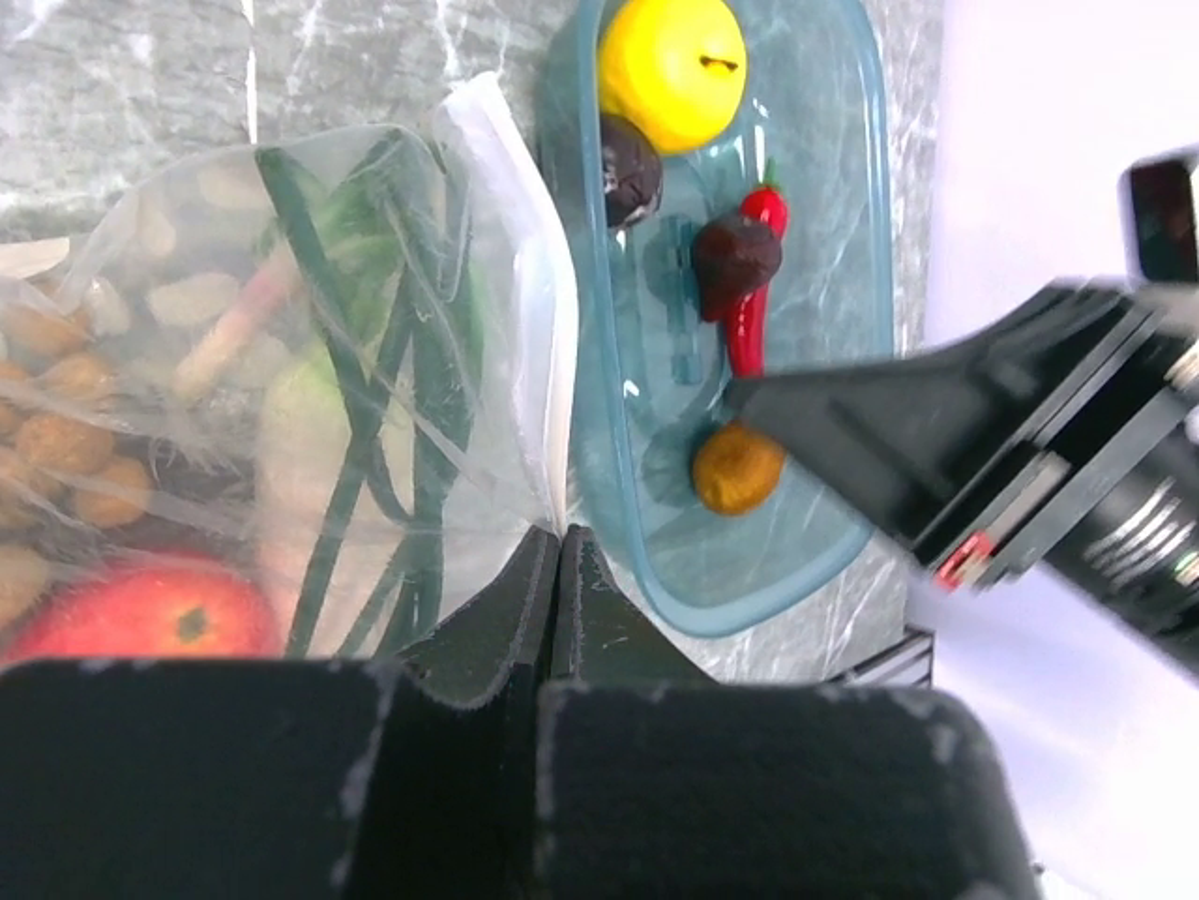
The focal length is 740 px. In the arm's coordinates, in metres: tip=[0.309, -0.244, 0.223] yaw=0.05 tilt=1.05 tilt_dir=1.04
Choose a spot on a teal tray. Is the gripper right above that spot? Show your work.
Teal tray: at (714, 572)
Going straight down, the gripper lands at: (239, 467)
Gap right in the image ≈ 0.314 m
Gap up in the image ≈ -0.090 m
Image right, in the arm's axes = (cos(yaw), sin(yaw)) = (cos(0.05), sin(0.05)) = (0.999, 0.050)
Image up, in the arm's axes = (-sin(yaw), cos(yaw)) = (-0.050, 0.999)
Move = gap right × image right + gap up × image up = 0.314 × (0.999, 0.050) + (-0.090) × (-0.050, 0.999) = (0.318, -0.074) m
Goal = tip + move = (0.309, -0.244) + (0.318, -0.074) = (0.627, -0.318) m
Distance to move = √(0.318² + (-0.074)²) = 0.326 m
Lined up (within 0.02 m)? 0.326 ≥ 0.02, so no
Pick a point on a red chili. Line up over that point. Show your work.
Red chili: at (763, 205)
Going straight down, the gripper lands at: (239, 467)
Gap right in the image ≈ 0.305 m
Gap up in the image ≈ 0.156 m
Image right, in the arm's axes = (cos(yaw), sin(yaw)) = (cos(0.05), sin(0.05)) = (0.999, 0.050)
Image up, in the arm's axes = (-sin(yaw), cos(yaw)) = (-0.050, 0.999)
Move = gap right × image right + gap up × image up = 0.305 × (0.999, 0.050) + 0.156 × (-0.050, 0.999) = (0.297, 0.171) m
Goal = tip + move = (0.309, -0.244) + (0.297, 0.171) = (0.606, -0.073) m
Distance to move = √(0.297² + 0.171²) = 0.343 m
Lined up before the move (within 0.02 m)? 0.343 ≥ 0.02, so no
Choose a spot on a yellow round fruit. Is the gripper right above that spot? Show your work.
Yellow round fruit: at (671, 55)
Going straight down, the gripper lands at: (239, 467)
Gap right in the image ≈ 0.177 m
Gap up in the image ≈ 0.197 m
Image right, in the arm's axes = (cos(yaw), sin(yaw)) = (cos(0.05), sin(0.05)) = (0.999, 0.050)
Image up, in the arm's axes = (-sin(yaw), cos(yaw)) = (-0.050, 0.999)
Move = gap right × image right + gap up × image up = 0.177 × (0.999, 0.050) + 0.197 × (-0.050, 0.999) = (0.167, 0.206) m
Goal = tip + move = (0.309, -0.244) + (0.167, 0.206) = (0.476, -0.038) m
Distance to move = √(0.167² + 0.206²) = 0.265 m
Lined up (within 0.02 m)? 0.265 ≥ 0.02, so no
